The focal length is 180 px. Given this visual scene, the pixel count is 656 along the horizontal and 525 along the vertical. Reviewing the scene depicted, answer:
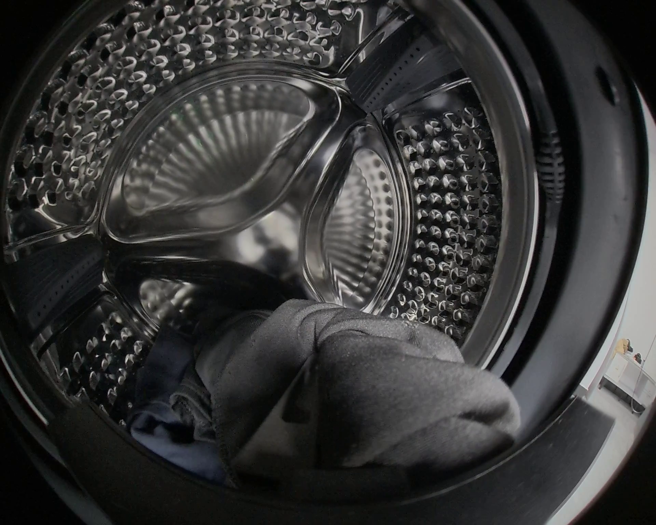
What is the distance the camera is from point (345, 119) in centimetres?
21.4

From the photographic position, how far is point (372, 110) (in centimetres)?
19.4

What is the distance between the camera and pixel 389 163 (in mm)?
276

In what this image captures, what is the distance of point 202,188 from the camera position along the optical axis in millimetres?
167

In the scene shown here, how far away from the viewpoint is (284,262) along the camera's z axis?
0.723 ft

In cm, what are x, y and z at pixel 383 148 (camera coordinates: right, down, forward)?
(9.4, -18.9, 25.8)

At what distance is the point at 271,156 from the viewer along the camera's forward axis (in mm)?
187

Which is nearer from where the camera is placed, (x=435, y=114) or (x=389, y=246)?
(x=435, y=114)

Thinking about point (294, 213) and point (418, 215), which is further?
point (418, 215)

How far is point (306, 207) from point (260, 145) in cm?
9.6

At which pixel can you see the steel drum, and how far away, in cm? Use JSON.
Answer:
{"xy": [227, 149], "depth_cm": 16.8}

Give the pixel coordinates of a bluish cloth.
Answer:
[164, 425]

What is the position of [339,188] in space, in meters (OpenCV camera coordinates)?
(0.018, -0.105, 0.241)

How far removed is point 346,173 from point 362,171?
4.5 centimetres

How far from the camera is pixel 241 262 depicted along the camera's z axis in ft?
0.655

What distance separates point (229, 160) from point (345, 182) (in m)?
0.158

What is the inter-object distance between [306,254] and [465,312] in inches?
9.31

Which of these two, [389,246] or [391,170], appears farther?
[389,246]

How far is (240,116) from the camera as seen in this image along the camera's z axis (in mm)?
162
